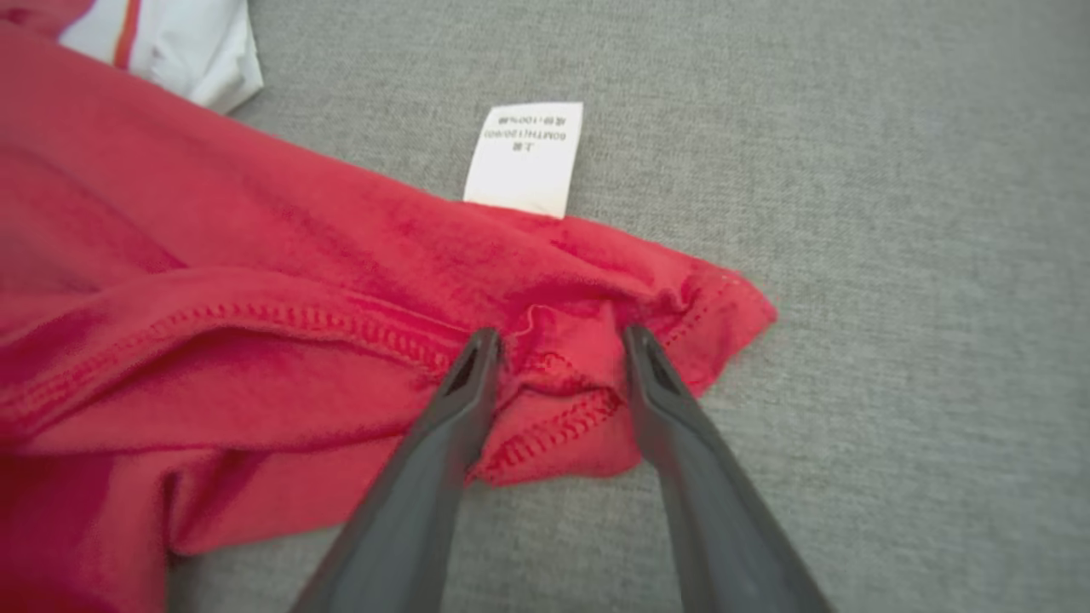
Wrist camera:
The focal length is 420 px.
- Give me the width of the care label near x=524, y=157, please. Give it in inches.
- ~1.0 in
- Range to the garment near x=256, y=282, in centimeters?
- ~9.9 cm
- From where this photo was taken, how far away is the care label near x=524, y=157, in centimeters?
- ~10.9 cm
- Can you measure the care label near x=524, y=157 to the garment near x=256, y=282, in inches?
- ~2.8 in
